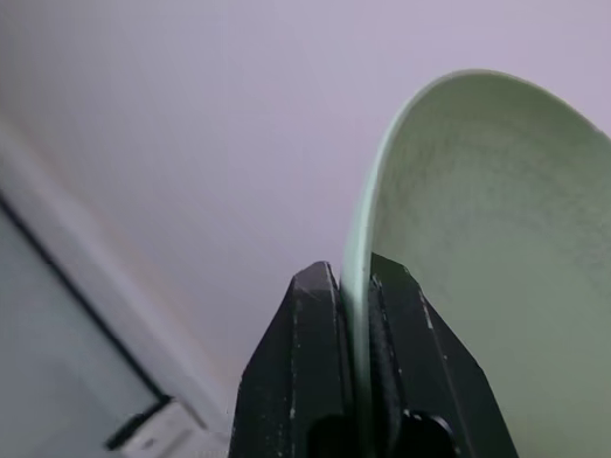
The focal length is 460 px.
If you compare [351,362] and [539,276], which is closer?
[351,362]

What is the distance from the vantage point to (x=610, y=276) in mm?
185

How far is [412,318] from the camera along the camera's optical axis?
7.0 centimetres

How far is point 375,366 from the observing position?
2.71 inches

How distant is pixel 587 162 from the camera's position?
0.185 meters

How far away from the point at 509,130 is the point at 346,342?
0.419 ft

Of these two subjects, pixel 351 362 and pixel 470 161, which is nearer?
pixel 351 362

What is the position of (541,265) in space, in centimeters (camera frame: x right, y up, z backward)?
(8.5, -1.3, -16.7)

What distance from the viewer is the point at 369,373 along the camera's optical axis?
7.0cm

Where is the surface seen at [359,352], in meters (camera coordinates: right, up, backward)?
(0.008, -0.019, -0.072)

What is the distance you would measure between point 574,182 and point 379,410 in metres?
0.159

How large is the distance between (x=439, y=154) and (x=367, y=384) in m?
0.092

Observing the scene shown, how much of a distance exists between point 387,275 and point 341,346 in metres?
0.017

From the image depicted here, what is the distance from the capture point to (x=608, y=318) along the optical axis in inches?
6.98

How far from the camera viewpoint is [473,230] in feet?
0.496

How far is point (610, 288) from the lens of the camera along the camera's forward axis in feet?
0.601

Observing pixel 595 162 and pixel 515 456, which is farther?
pixel 595 162

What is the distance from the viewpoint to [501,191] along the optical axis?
16.4 centimetres

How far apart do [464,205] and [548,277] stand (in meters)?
0.048

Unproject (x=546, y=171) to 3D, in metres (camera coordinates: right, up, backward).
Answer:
(0.092, 0.022, -0.178)

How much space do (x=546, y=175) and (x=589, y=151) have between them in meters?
0.023
